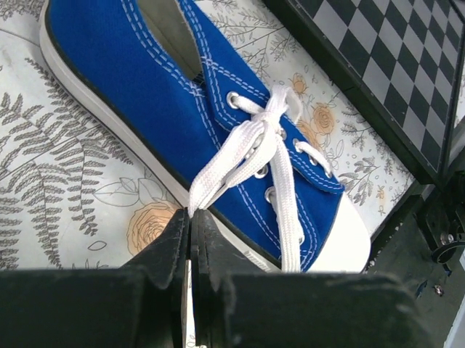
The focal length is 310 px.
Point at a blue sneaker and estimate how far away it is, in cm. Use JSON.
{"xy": [142, 59], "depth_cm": 13.9}
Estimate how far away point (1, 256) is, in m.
0.142
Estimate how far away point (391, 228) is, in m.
0.299
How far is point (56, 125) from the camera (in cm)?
16.6
